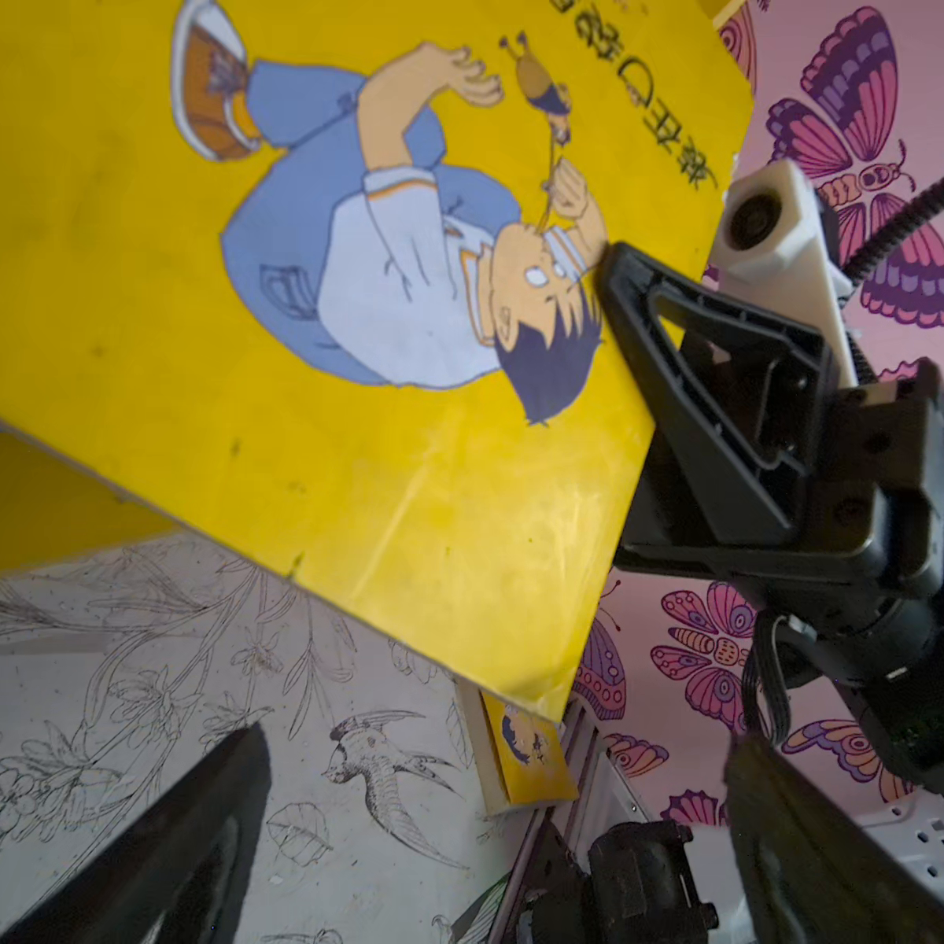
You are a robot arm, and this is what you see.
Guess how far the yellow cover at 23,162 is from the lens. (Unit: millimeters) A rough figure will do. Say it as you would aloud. Sixty-five millimetres.
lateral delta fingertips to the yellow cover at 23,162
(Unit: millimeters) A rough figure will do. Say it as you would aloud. Left by fifty-seven millimetres.
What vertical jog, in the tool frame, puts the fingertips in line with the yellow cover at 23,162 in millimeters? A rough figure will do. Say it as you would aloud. Up by eighty-nine millimetres.
